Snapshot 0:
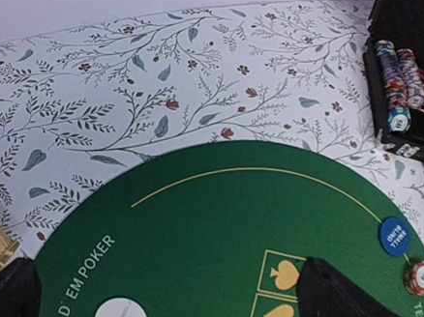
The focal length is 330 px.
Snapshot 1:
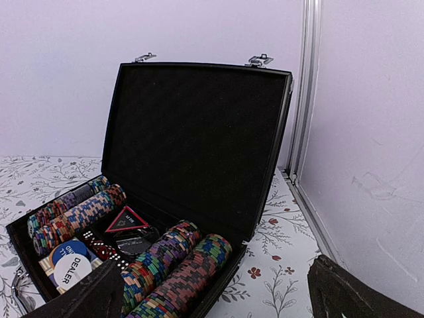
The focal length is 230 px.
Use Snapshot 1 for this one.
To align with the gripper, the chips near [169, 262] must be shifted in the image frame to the right.
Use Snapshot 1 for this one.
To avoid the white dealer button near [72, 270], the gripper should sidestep right.
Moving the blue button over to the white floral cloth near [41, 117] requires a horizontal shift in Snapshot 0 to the left.
